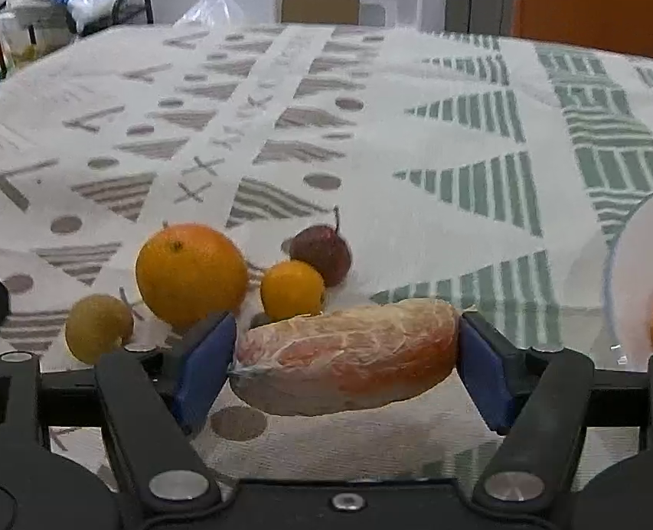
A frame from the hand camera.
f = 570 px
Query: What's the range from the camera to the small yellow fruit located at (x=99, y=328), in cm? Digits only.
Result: 19.4
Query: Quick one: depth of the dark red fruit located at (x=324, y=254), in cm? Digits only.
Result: 22.5
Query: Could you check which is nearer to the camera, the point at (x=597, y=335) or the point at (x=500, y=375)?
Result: point at (x=500, y=375)
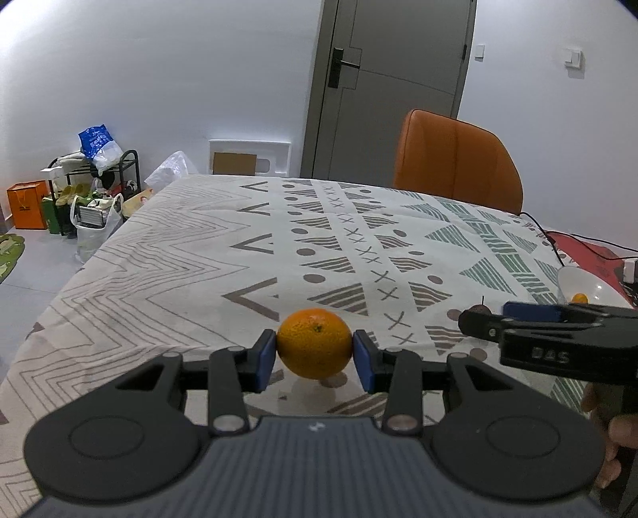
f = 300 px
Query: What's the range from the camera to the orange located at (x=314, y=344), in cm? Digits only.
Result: 14.2
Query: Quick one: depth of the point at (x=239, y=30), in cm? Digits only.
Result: 114.9
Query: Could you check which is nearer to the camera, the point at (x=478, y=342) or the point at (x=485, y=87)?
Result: point at (x=478, y=342)
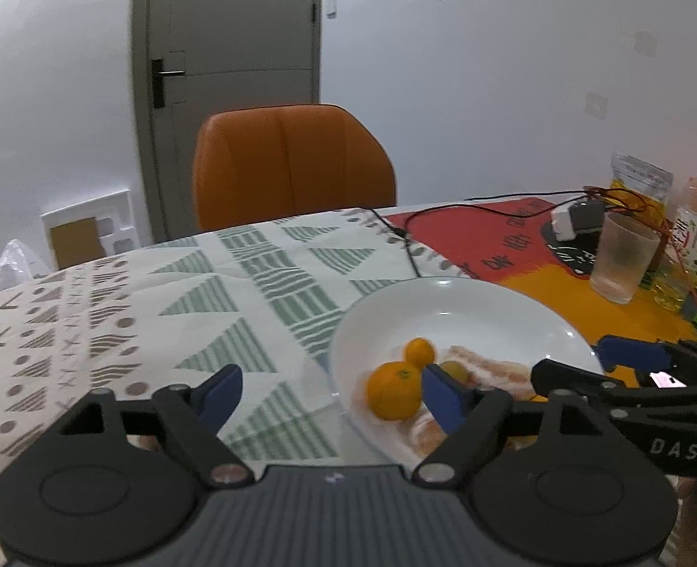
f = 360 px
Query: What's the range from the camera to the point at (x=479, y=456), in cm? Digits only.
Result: 6.8
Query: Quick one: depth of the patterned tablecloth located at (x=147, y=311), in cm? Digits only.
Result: 30.6
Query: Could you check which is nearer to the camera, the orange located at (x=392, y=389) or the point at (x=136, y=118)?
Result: orange located at (x=392, y=389)
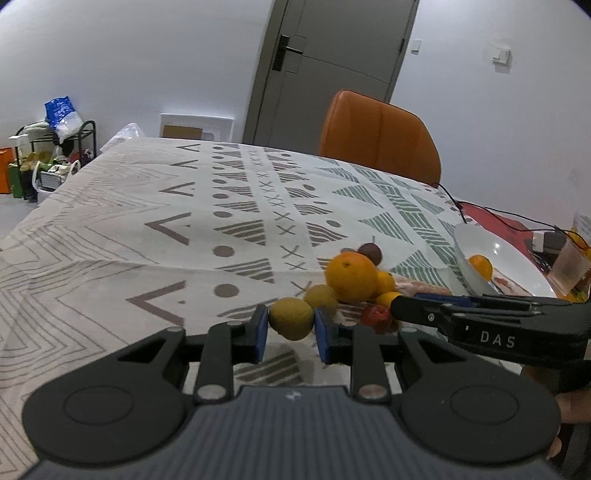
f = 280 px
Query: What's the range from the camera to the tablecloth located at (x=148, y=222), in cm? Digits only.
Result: 23.3
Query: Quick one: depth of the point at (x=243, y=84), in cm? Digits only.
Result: 139.7
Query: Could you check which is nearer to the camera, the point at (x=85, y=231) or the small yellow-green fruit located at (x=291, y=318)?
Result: small yellow-green fruit located at (x=291, y=318)
